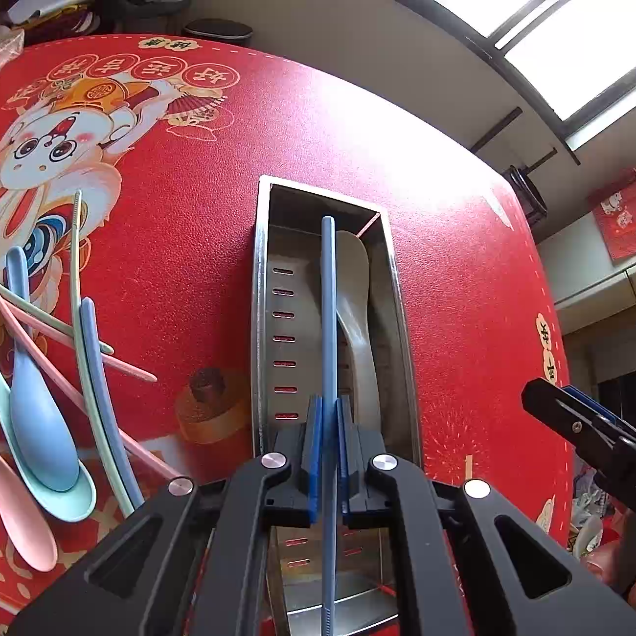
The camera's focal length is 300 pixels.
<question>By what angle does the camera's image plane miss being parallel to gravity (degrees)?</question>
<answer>58 deg</answer>
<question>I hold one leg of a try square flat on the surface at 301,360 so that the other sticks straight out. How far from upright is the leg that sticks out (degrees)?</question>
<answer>1 deg</answer>
